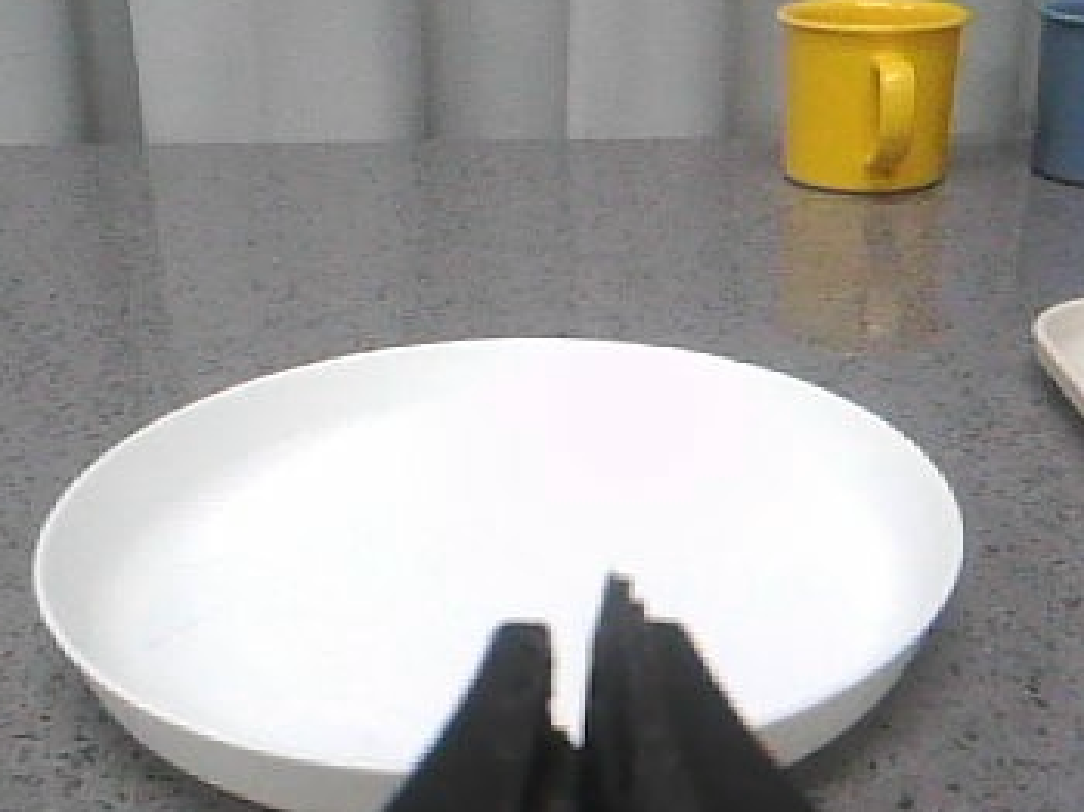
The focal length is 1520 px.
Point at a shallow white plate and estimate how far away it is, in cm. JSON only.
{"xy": [379, 531], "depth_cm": 34.6}
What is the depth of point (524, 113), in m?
0.729
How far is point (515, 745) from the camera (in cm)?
9.9
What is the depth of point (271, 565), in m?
0.330
